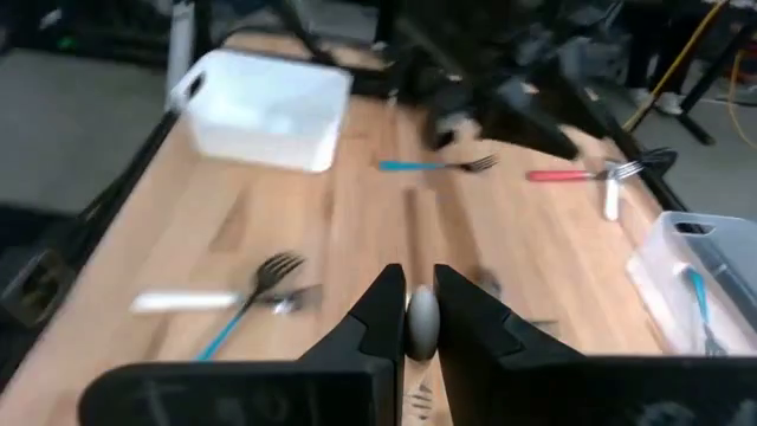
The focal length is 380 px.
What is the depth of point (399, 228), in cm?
46.2
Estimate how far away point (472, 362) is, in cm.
6.7
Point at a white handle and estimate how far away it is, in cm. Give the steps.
Position in the image: (154, 302)
Edge pixels: (133, 302), (237, 302)
Size in pixels = 237 - 133 = 104 px
True size ~ 8.9 cm
Depth = focal length * true size / size in pixels = 380 * 8.9 / 104 = 32.5 cm
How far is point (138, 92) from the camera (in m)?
0.61
